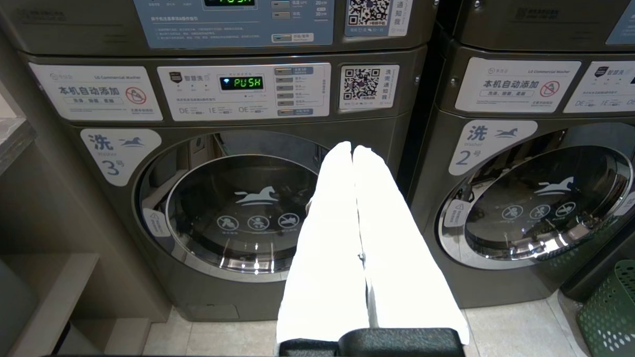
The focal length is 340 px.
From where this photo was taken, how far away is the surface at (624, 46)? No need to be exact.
57 centimetres
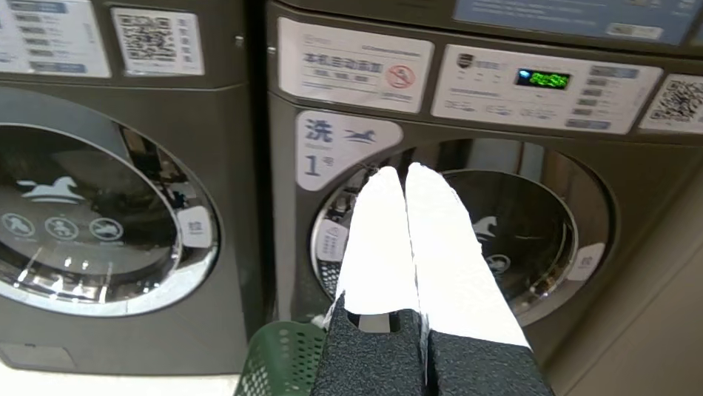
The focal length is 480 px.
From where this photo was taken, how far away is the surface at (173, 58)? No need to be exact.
64 centimetres
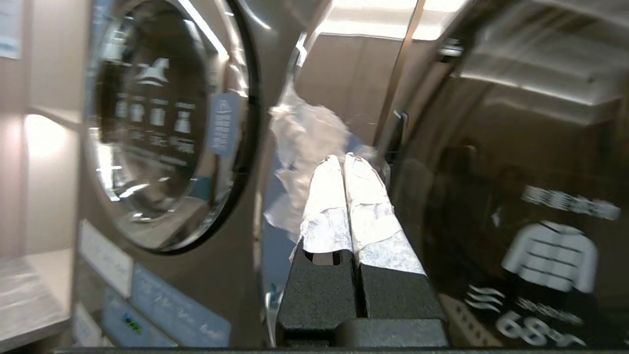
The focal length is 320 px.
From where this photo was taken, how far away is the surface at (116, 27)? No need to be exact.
66 centimetres
